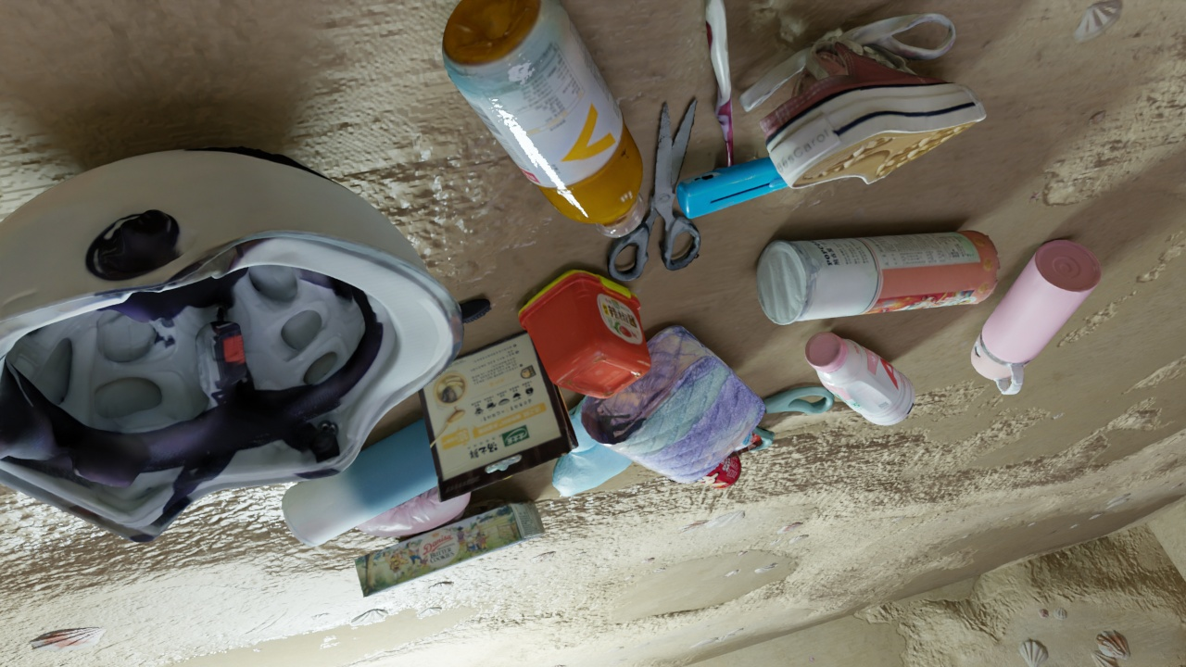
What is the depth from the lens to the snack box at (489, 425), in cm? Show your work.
Edge pixels: (430, 448), (561, 396)
True size parallel to the image plane ≈ 11.6 cm
Size in the image = √((561 − 430)² + (448 − 396)²) = 141 px
Focal length ≈ 850 px
Depth = focal length × true size ÷ size in the image = 850 × 11.6 ÷ 141 = 69.9 cm
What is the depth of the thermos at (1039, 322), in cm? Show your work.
Edge pixels: (1082, 245), (986, 377)
True size parallel to the image plane ≈ 17.9 cm
Size in the image = √((1082 − 986)² + (377 − 245)²) = 163 px
Depth = focal length × true size ÷ size in the image = 850 × 17.9 ÷ 163 = 93.3 cm
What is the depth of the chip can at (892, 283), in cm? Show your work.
Edge pixels: (755, 283), (997, 271)
True size parallel to the image plane ≈ 21.3 cm
Size in the image = √((997 − 755)² + (283 − 271)²) = 242 px
Depth = focal length × true size ÷ size in the image = 850 × 21.3 ÷ 242 = 74.8 cm
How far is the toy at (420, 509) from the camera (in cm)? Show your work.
Edge pixels: (355, 527), (469, 493)
True size parallel to the image plane ≈ 12.7 cm
Size in the image = √((469 − 355)² + (527 − 493)²) = 119 px
Depth = focal length × true size ÷ size in the image = 850 × 12.7 ÷ 119 = 90.7 cm
